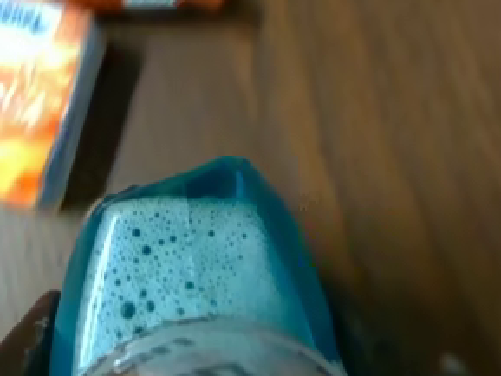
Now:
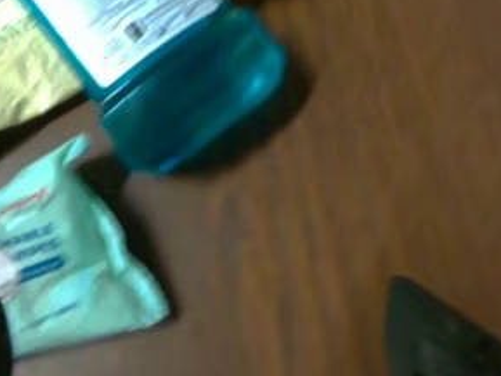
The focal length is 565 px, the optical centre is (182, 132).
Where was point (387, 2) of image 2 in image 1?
out of view
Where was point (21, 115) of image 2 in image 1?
out of view
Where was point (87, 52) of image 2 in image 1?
out of view
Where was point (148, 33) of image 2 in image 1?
out of view
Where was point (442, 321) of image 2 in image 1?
on the gripper
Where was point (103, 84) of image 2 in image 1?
out of view
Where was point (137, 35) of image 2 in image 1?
out of view
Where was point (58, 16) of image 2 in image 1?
out of view
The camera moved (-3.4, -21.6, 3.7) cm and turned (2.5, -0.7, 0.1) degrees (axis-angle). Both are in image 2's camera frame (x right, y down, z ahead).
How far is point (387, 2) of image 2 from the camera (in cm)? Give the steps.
Same point in image 1: out of view, so can't triangulate
Estimated depth ≈ 26.0 cm
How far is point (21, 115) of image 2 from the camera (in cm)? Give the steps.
Same point in image 1: out of view, so can't triangulate
Estimated depth ≈ 23.1 cm
